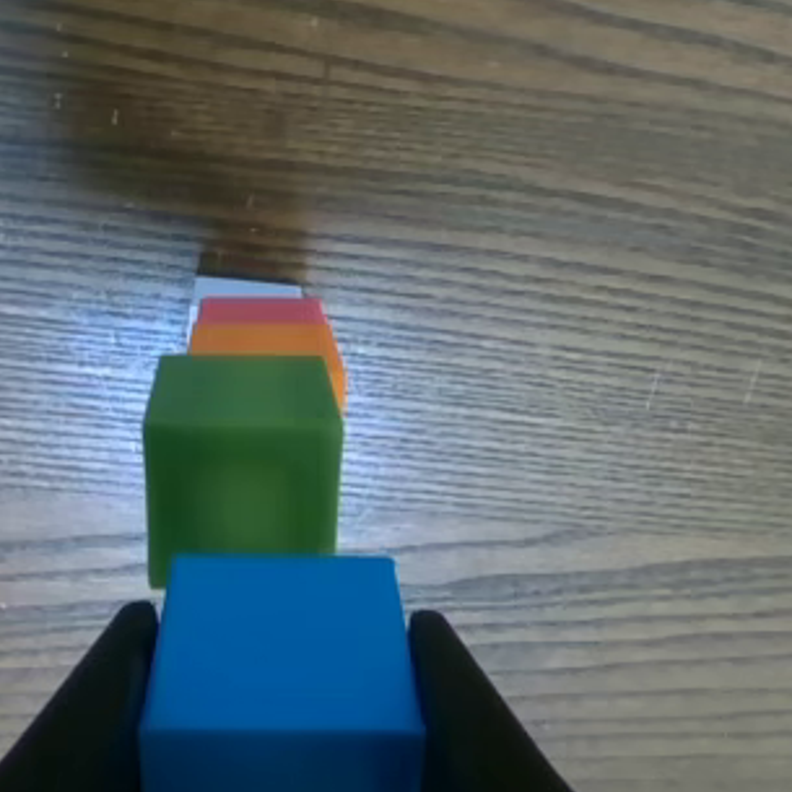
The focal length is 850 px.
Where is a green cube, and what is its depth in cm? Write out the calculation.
Location: (242, 427)
Edge pixels: (146, 471), (338, 471)
Span in pixels = 338 - 146 = 192 px
Actual span ~ 2.6 cm
Distance = focal length * actual span / span in pixels = 850 * 2.6 / 192 = 11.5 cm
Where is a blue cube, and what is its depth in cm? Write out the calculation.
Location: (284, 725)
Edge pixels: (146, 705), (416, 705)
Span in pixels = 416 - 146 = 270 px
Actual span ~ 2.5 cm
Distance = focal length * actual span / span in pixels = 850 * 2.5 / 270 = 7.9 cm
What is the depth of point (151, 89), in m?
0.191
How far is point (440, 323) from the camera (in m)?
0.212
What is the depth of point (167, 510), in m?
0.117
